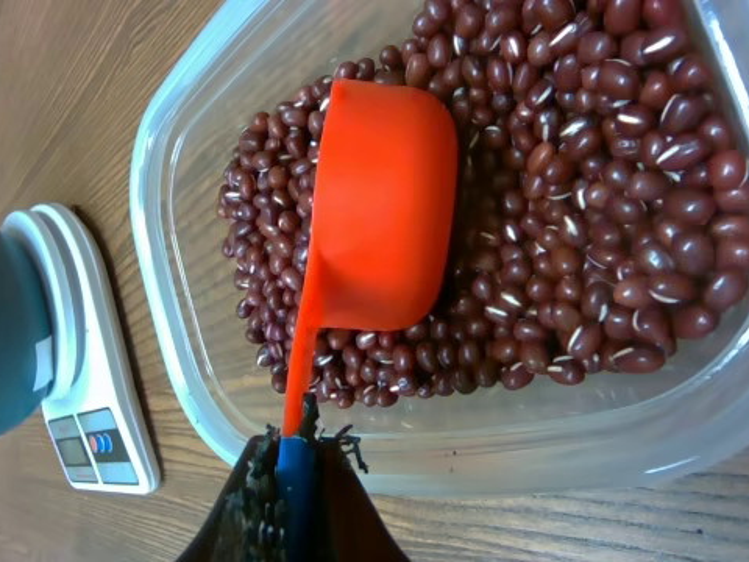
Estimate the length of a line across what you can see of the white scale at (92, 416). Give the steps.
True size ≈ 21.2 cm
Edge pixels: (38, 205), (113, 490)
Size in pixels = √((113 − 38)² + (490 − 205)²) = 295 px
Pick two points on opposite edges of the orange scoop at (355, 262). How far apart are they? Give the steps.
True size ≈ 3.0 cm
Edge pixels: (307, 256), (442, 275)
Size in pixels = √((442 − 307)² + (275 − 256)²) = 136 px
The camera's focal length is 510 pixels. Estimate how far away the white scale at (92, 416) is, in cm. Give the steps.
Distance from the camera = focal length × true size ÷ size in pixels = 510 × 21.2 ÷ 295 = 36.7 cm
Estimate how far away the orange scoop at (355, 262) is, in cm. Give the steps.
Distance from the camera = focal length × true size ÷ size in pixels = 510 × 3.0 ÷ 136 = 11.2 cm
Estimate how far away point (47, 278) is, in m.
0.332
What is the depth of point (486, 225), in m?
0.124
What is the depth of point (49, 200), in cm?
42.5
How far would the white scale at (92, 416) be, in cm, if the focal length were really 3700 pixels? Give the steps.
Distance from the camera = focal length × true size ÷ size in pixels = 3700 × 21.2 ÷ 295 = 265.9 cm
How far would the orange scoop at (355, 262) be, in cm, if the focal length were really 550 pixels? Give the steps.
Distance from the camera = focal length × true size ÷ size in pixels = 550 × 3.0 ÷ 136 = 12.1 cm
